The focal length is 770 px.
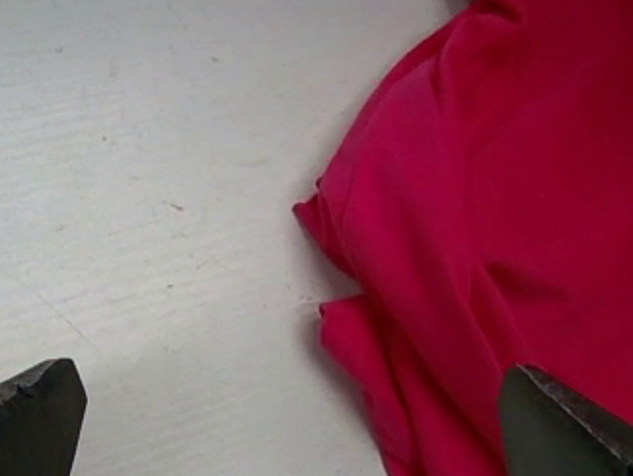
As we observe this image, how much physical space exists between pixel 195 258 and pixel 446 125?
4.34 inches

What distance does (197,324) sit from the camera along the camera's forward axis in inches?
10.29

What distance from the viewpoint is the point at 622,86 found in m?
0.342

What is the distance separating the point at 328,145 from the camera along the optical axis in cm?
31.1

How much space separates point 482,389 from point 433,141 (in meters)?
0.094

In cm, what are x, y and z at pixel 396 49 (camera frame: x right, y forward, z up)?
(3.5, 34.5, 8.3)

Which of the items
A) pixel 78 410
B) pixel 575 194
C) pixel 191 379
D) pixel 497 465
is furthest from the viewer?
pixel 575 194

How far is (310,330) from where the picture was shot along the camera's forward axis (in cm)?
28.0

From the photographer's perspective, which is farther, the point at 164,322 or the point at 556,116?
the point at 556,116

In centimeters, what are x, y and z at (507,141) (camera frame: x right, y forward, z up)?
(8.2, 33.1, 4.1)

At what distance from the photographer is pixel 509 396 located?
0.142m

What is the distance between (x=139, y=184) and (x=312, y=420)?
0.103 m

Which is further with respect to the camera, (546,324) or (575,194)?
(575,194)

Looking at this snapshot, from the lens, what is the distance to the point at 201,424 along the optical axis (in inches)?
9.84

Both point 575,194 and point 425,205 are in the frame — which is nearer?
point 425,205

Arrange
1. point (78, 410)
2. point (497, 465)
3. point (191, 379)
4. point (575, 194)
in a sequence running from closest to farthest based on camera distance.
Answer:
1. point (78, 410)
2. point (191, 379)
3. point (497, 465)
4. point (575, 194)

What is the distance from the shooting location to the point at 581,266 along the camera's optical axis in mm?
308

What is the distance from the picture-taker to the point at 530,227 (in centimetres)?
31.2

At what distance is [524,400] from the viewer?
0.131 meters

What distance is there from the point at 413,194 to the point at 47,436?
0.552 ft

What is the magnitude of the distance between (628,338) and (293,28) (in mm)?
187

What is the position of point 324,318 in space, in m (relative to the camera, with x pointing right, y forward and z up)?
(0.003, 0.269, -0.029)

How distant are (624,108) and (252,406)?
211mm
